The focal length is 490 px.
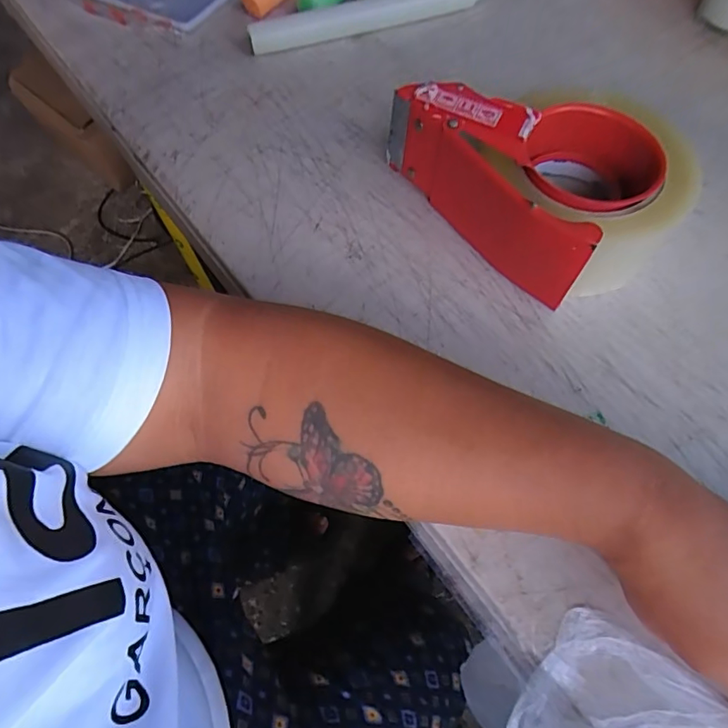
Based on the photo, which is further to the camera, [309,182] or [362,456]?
[309,182]

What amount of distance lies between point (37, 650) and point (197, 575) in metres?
0.26

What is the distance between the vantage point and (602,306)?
11.63 inches

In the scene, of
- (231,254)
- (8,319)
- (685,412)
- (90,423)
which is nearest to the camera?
(8,319)

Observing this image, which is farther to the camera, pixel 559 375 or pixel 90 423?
pixel 559 375

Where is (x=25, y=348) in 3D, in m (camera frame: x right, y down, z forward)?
(-0.122, -0.006, 0.174)

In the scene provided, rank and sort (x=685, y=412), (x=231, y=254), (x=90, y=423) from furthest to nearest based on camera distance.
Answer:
(x=231, y=254), (x=685, y=412), (x=90, y=423)

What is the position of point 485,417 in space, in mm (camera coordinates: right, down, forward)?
(51, 23, 207)

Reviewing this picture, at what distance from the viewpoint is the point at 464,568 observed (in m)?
0.24

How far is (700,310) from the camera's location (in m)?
0.29

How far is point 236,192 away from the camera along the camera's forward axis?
1.132 feet

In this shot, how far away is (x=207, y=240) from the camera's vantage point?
336 millimetres

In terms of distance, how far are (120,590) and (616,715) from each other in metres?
0.21

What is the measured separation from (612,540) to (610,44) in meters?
0.38

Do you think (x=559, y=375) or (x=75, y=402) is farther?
(x=559, y=375)

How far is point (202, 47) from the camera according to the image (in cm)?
42.0

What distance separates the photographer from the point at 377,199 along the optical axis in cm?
33.7

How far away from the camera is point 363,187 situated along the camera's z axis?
1.125 feet

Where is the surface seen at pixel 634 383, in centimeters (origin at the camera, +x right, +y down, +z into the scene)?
(15.1, 1.1, 27.5)

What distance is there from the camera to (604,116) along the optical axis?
29.0cm

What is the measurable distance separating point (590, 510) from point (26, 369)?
0.713 ft

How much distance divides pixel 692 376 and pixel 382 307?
18.0cm

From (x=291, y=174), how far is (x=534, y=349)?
0.20 meters
